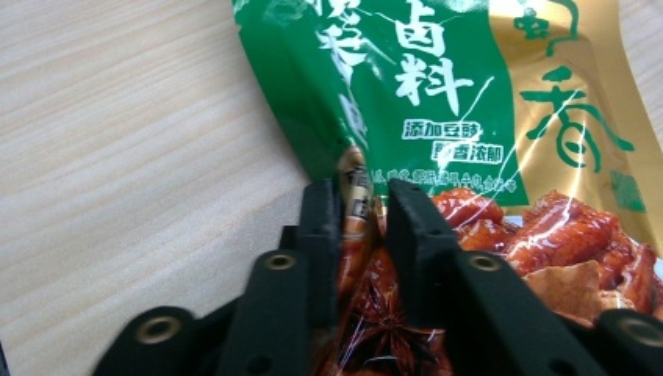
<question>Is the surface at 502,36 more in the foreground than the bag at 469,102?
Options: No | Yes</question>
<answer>No</answer>
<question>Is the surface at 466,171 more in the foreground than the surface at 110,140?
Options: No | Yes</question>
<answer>Yes</answer>
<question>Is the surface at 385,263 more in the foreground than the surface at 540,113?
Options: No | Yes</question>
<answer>Yes</answer>
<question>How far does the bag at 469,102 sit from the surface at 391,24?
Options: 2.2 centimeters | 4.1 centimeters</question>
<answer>4.1 centimeters</answer>
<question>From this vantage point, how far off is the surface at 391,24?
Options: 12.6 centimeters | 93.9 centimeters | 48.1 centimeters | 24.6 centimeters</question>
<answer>12.6 centimeters</answer>
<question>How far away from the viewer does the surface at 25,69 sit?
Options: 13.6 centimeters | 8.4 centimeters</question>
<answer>13.6 centimeters</answer>
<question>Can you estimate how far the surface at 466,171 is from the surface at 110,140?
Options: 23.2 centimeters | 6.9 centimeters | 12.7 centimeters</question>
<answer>12.7 centimeters</answer>
